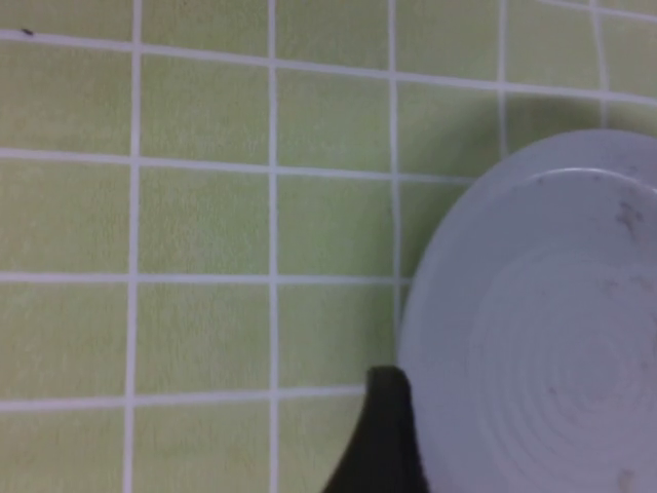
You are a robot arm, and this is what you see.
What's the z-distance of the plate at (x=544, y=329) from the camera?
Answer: 263 mm.
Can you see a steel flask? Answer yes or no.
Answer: No.
